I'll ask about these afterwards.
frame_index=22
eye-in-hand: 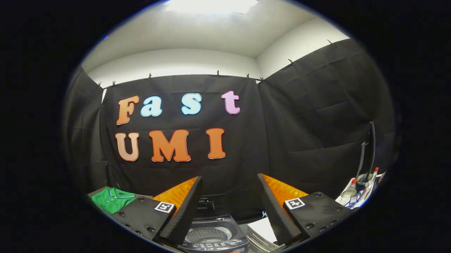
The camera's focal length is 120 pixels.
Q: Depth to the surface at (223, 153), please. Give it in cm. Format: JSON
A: {"result_cm": 106.4}
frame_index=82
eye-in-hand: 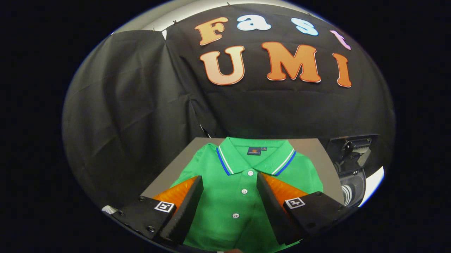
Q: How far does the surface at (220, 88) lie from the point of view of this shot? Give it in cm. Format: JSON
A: {"result_cm": 86.1}
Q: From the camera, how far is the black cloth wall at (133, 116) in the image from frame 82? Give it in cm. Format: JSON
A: {"result_cm": 59.0}
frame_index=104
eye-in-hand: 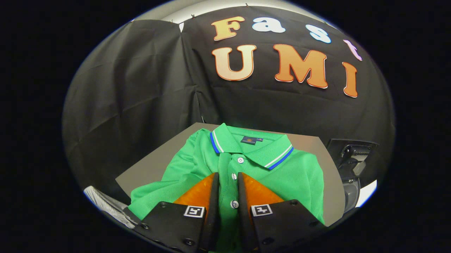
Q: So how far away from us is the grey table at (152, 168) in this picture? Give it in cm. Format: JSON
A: {"result_cm": 20.6}
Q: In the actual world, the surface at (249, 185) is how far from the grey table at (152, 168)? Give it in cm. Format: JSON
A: {"result_cm": 22.1}
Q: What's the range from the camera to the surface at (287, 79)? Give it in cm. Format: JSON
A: {"result_cm": 63.2}
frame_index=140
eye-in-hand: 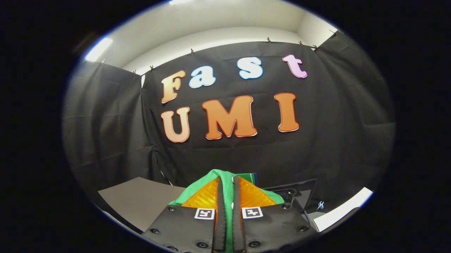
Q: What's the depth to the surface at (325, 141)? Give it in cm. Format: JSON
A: {"result_cm": 67.4}
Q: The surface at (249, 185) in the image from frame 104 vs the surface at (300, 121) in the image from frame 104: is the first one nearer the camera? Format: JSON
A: {"result": true}
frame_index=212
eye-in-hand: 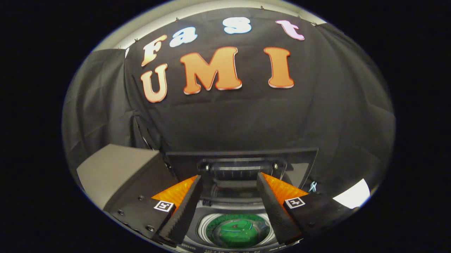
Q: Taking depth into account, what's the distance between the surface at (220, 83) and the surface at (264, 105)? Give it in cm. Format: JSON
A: {"result_cm": 30.3}
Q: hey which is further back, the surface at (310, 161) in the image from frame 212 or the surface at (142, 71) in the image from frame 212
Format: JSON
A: {"result": "surface at (142, 71) in the image from frame 212"}
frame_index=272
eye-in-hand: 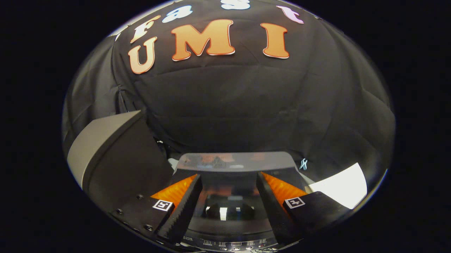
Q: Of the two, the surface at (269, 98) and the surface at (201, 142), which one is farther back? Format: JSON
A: {"result": "surface at (201, 142)"}
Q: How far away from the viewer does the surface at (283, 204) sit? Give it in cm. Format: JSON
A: {"result_cm": 7.0}
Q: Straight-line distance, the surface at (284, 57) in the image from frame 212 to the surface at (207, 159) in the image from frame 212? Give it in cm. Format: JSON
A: {"result_cm": 76.0}
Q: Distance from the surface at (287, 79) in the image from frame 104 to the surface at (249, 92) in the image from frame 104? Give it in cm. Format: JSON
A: {"result_cm": 31.0}
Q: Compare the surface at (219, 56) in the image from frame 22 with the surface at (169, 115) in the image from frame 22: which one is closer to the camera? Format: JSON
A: {"result": "surface at (169, 115) in the image from frame 22"}
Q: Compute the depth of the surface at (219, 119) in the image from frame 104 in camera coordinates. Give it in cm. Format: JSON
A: {"result_cm": 109.2}
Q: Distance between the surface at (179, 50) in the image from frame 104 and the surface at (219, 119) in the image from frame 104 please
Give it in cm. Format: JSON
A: {"result_cm": 86.6}
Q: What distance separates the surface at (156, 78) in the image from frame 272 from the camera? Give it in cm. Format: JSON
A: {"result_cm": 62.8}
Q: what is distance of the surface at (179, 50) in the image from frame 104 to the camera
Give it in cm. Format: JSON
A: {"result_cm": 71.7}
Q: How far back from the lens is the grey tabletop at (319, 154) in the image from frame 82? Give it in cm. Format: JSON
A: {"result_cm": 22.6}
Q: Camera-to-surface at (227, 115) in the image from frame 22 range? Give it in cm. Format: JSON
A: {"result_cm": 117.4}
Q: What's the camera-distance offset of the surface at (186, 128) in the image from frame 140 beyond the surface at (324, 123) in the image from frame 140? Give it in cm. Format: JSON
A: {"result_cm": 27.0}
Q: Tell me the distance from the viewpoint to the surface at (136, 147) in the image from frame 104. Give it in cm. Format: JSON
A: {"result_cm": 64.4}
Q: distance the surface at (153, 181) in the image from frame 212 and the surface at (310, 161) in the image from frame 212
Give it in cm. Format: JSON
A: {"result_cm": 41.0}
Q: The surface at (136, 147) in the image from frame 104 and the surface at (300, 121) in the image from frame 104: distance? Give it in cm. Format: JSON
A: {"result_cm": 123.6}
